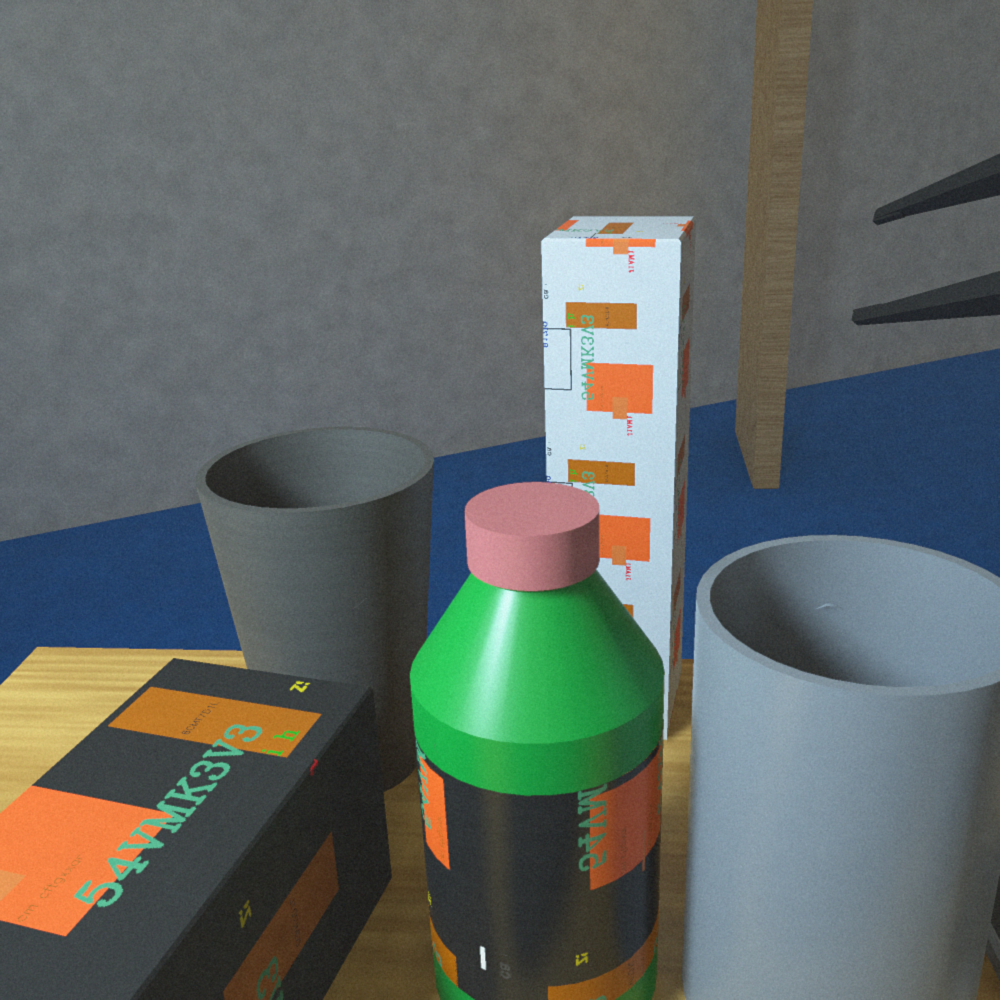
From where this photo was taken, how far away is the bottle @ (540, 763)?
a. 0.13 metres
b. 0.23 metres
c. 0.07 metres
b
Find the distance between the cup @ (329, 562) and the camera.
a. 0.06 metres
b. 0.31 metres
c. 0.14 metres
b
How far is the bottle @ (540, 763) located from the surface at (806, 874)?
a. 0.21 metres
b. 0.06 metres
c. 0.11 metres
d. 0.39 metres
b
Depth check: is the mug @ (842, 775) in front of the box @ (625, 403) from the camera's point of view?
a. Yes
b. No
a
